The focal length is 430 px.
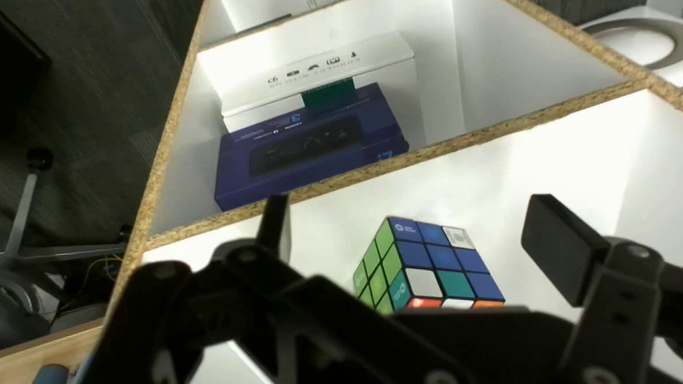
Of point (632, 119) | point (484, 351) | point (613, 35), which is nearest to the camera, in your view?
point (484, 351)

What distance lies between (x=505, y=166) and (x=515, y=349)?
0.172 metres

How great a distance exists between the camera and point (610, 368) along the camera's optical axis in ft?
0.235

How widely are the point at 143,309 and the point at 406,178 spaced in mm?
172

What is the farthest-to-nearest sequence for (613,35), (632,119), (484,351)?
(613,35)
(632,119)
(484,351)

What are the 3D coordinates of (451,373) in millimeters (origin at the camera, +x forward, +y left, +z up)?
(69, -18, -30)

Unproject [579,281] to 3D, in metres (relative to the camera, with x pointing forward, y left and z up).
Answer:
(0.127, -0.071, -0.027)

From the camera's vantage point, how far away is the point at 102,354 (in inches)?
3.11

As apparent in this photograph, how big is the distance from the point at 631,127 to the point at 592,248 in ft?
0.479

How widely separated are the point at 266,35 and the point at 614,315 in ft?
1.635

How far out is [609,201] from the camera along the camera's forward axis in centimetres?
26.1

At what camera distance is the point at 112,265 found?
1.711 metres

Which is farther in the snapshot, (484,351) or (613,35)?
(613,35)

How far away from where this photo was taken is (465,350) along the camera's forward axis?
8.4 centimetres

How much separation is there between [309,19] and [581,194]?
0.370 meters

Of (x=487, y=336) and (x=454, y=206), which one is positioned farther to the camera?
(x=454, y=206)

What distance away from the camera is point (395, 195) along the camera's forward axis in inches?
9.70

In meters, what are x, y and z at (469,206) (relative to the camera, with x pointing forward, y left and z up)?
(0.257, -0.077, -0.009)

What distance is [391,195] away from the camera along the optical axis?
0.807ft

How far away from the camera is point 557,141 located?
0.232 metres

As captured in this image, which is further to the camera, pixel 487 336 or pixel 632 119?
pixel 632 119

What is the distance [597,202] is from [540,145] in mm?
63

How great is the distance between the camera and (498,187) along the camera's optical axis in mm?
249
